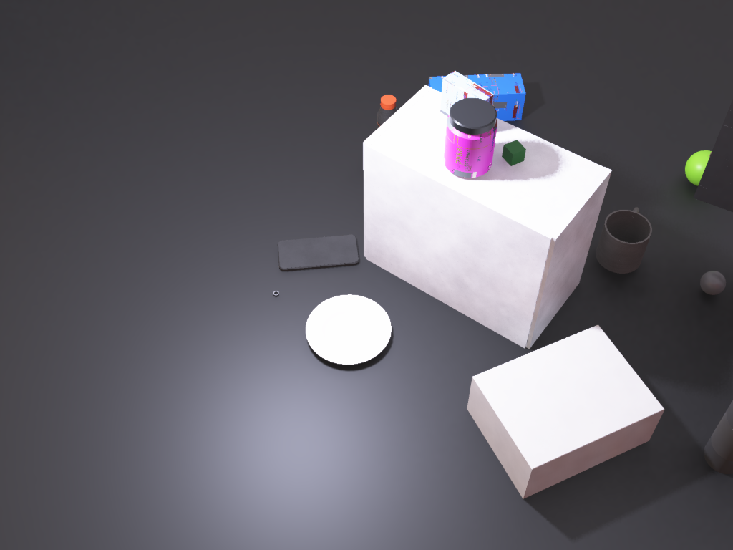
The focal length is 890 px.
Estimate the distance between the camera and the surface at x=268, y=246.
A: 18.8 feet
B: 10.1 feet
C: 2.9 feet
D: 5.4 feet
D: 5.4 feet
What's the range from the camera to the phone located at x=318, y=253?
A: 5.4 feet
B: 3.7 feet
A: 5.4 feet
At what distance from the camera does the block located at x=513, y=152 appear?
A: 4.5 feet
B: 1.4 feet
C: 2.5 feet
A: 4.5 feet
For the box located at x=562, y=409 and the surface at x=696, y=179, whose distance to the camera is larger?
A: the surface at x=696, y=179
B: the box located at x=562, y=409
A: the surface at x=696, y=179
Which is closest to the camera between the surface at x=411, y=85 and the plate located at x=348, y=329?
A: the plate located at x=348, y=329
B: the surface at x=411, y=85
A: the plate located at x=348, y=329
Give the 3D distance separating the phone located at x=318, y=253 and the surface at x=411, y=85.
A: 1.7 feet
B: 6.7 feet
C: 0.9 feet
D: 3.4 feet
A: 1.7 feet
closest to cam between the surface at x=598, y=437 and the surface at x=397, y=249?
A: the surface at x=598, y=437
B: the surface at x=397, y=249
A: the surface at x=598, y=437
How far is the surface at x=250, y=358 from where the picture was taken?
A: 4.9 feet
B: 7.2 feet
A: 4.9 feet
